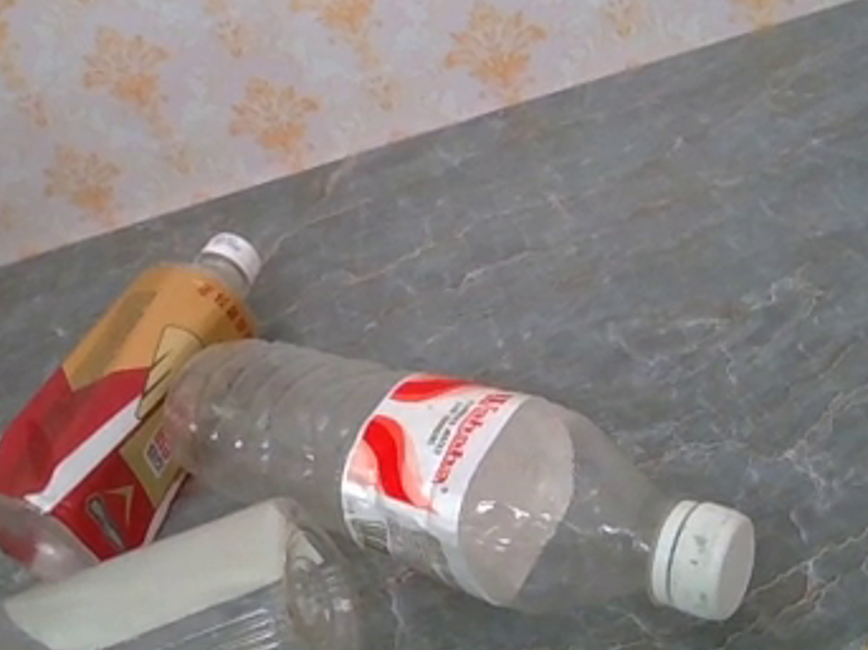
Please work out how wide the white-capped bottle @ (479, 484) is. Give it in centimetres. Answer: 6.2 cm
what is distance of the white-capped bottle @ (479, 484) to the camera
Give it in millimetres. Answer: 300 mm
